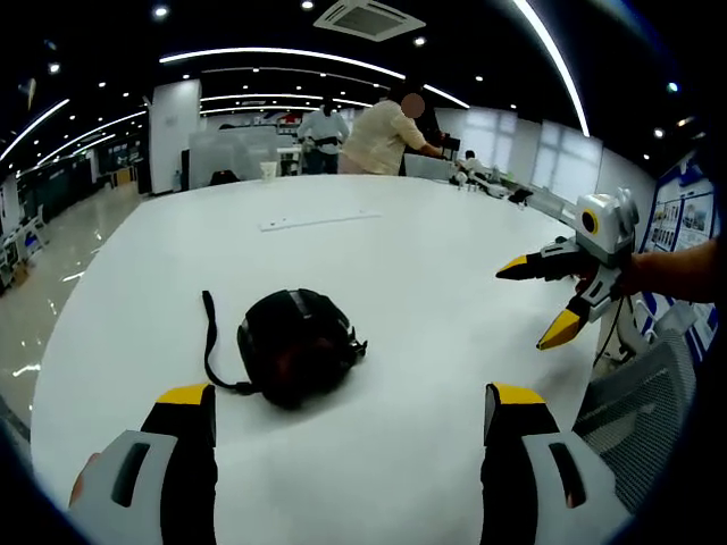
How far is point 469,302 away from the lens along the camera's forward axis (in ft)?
1.099

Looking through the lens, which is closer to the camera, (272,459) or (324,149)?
(272,459)

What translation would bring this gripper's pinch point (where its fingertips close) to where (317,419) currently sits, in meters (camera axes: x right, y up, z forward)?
(-0.038, -0.061, 0.059)

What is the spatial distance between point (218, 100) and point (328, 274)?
6.646 m

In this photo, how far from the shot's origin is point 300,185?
0.867m

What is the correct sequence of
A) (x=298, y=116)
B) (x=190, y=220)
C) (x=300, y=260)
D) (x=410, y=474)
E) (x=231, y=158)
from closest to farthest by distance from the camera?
(x=410, y=474) < (x=300, y=260) < (x=190, y=220) < (x=231, y=158) < (x=298, y=116)

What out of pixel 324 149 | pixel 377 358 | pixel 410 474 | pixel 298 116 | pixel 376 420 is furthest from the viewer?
pixel 298 116

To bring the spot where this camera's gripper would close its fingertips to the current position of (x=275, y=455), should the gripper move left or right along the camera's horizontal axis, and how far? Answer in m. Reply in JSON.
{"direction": "left", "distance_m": 0.068}

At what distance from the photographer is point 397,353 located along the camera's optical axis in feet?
0.803

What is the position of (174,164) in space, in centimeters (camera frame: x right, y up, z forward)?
(-362.5, 222.2, 330.1)

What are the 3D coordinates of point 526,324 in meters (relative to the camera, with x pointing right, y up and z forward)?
(0.259, -0.073, 0.299)

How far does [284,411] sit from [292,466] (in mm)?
51

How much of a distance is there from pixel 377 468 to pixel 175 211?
803mm

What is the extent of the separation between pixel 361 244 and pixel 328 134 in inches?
108.60

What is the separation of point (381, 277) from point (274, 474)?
0.300m

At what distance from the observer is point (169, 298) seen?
10.46 inches

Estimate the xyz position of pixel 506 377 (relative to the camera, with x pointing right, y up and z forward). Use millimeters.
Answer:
(168, -114, 217)

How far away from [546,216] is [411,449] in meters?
1.843

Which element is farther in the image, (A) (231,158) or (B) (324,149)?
(B) (324,149)

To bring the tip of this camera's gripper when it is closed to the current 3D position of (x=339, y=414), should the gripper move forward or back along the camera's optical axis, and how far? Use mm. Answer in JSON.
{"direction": "forward", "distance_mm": 65}

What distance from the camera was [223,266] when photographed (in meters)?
0.348

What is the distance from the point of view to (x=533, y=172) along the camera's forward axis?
4119 mm

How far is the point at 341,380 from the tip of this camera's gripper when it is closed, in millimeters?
104

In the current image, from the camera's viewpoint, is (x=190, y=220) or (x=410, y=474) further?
(x=190, y=220)

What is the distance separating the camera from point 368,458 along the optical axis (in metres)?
0.148

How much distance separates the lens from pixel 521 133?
4031mm

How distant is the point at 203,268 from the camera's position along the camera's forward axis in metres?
0.337
